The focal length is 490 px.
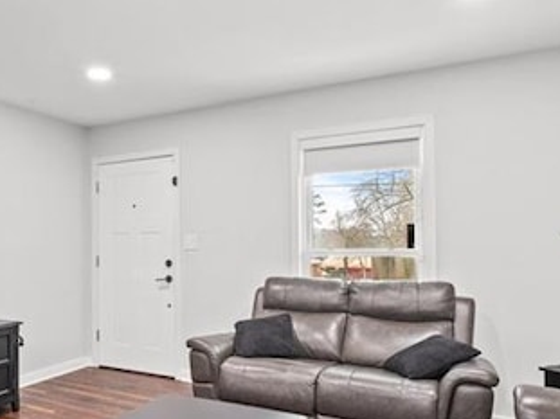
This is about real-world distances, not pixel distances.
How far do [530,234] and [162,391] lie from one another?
3.02 meters

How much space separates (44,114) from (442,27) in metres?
3.41

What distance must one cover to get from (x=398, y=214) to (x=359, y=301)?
32.6 inches

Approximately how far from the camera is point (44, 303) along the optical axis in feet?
14.1

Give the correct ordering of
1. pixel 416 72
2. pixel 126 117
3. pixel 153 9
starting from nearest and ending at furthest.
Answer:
1. pixel 153 9
2. pixel 416 72
3. pixel 126 117

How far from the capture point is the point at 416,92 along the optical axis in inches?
157

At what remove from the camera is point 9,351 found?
3.37m

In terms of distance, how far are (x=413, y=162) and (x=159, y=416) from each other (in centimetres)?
275

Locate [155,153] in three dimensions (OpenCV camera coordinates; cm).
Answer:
(-125, -55, 473)

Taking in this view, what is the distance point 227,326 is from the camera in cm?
442

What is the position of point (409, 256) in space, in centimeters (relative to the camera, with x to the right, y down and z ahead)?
(93, 37, 399)

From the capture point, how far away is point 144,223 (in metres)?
4.76

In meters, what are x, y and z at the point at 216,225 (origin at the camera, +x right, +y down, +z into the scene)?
(-0.61, 0.16, 4.51)

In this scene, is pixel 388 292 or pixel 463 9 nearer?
pixel 463 9

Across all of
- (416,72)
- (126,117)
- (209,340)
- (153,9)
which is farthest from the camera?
(126,117)

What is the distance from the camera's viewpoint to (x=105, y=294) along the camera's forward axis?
4.87 meters

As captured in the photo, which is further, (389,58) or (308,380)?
(389,58)

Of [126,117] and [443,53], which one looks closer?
[443,53]

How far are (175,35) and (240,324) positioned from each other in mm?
1956

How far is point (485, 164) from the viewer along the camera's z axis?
3.81m

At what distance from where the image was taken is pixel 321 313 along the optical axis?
3.64 meters

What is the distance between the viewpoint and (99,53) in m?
3.14

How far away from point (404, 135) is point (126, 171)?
2.62m
